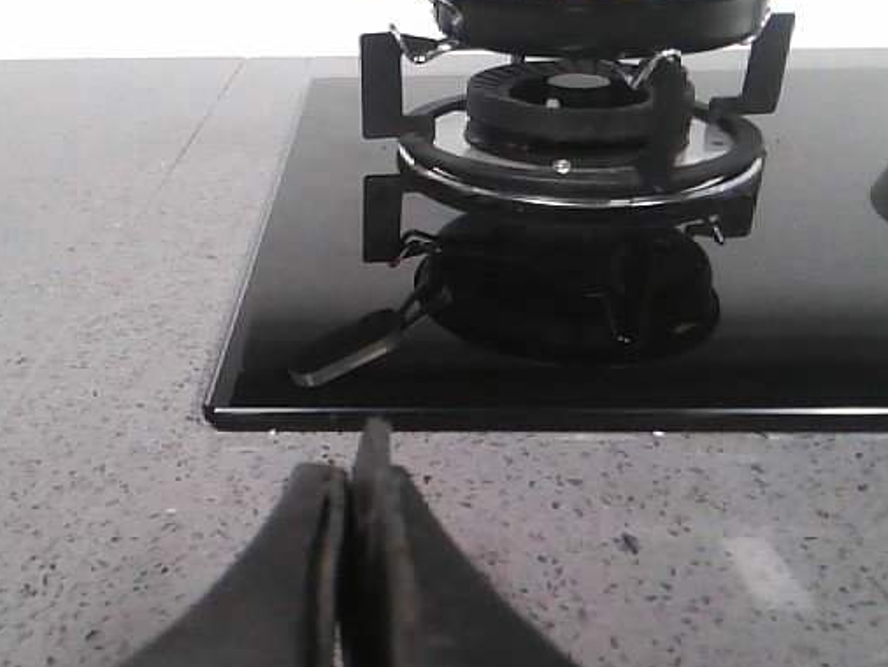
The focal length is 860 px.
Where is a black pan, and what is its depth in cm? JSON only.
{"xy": [641, 21], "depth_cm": 33.1}
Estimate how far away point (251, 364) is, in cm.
27.1
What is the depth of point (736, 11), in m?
0.343
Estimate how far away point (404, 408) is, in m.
0.247
